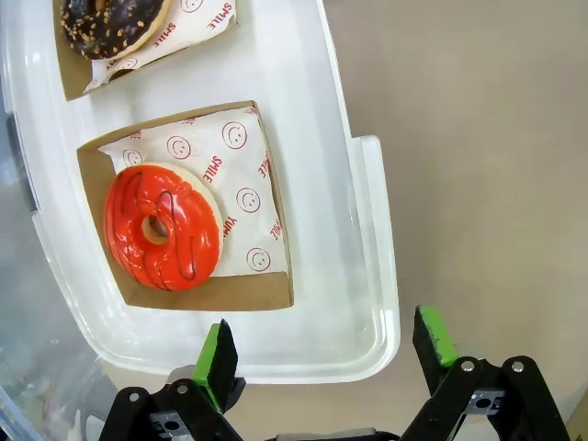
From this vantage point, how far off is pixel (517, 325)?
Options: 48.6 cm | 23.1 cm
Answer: 23.1 cm
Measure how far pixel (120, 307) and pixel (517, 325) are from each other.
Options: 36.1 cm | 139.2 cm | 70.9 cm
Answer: 36.1 cm
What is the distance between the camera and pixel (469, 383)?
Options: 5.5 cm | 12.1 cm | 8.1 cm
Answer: 8.1 cm
